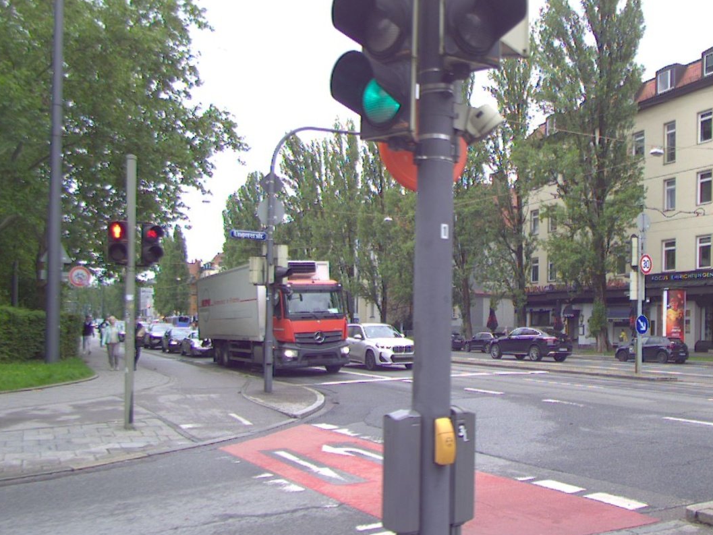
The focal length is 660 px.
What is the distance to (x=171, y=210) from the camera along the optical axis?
40.9m

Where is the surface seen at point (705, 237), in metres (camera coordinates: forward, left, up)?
(43.70, -23.92, 2.01)

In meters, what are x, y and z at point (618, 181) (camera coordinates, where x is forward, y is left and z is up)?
(46.16, -18.66, 5.90)

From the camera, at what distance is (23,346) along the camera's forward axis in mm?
21396

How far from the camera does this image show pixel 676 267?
4440 cm

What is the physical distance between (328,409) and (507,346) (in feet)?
72.4

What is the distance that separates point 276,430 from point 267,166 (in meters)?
6.98

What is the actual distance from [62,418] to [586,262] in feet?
125

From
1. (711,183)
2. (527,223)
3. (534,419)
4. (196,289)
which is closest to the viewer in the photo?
(534,419)

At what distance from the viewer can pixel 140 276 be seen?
31349mm

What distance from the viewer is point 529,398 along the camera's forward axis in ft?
43.1

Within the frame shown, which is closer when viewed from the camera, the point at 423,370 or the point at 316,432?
the point at 423,370

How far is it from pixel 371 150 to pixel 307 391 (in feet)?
37.7

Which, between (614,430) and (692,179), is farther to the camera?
(692,179)

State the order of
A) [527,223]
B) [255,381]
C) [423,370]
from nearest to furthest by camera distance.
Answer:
[423,370]
[255,381]
[527,223]

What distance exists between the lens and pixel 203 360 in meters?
25.9

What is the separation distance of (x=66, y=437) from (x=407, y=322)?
7353 mm

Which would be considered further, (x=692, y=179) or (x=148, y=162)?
(x=692, y=179)

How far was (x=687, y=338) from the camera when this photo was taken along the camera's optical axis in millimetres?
44278

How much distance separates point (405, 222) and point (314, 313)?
742 inches

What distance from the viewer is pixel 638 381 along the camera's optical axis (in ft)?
53.4

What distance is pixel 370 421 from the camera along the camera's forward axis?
10460mm

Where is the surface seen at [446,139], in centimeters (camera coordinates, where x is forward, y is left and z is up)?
(298, -41, 55)
